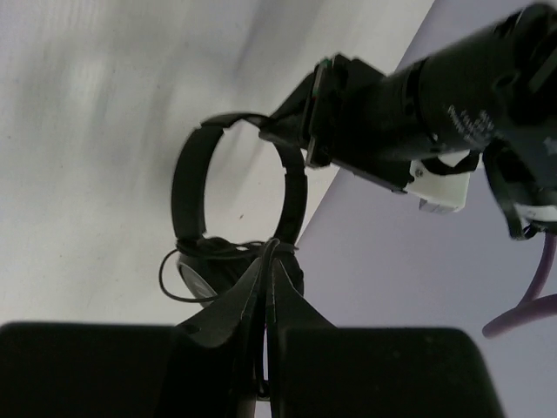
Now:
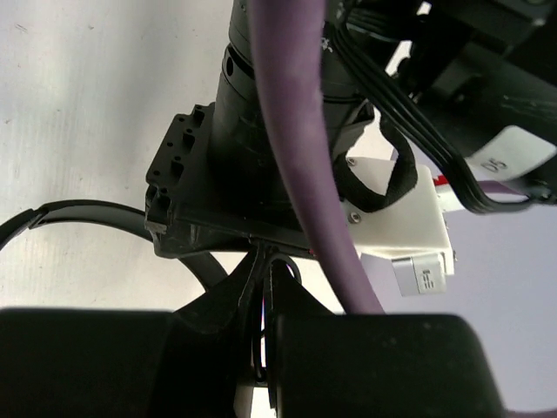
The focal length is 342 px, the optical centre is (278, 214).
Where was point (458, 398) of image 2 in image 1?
on the gripper
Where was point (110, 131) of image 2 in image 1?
[148, 0]
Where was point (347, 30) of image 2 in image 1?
moved
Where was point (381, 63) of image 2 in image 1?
moved
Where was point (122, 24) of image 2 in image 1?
out of view
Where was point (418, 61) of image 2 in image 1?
moved
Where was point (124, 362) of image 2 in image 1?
on the gripper
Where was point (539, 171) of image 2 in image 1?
moved
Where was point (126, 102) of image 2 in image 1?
out of view
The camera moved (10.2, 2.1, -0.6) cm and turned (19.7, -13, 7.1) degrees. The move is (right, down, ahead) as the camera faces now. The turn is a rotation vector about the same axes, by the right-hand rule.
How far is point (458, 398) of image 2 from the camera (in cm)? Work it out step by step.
Match in image 1: it moves with the camera, so can't triangulate
Depth ≈ 3.3 cm
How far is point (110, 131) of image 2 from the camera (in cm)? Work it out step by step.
Match in image 1: (148, 0)
Lens distortion: small
Without the rotation = (148, 0) rotated by (-19.7, 13, -7.1) degrees = (228, 156)
Shift in x = 228 - 110 = 118 px
Pixels from centre = 228 - 278 = -50 px
Depth = (focal length × move right - pixels from centre × move ahead) / shift = (342 × 10.2 - (-50) × (-0.6)) / 118 = (3488.4 - 30) / 118 = 3458.4 / 118 = 29.3 cm
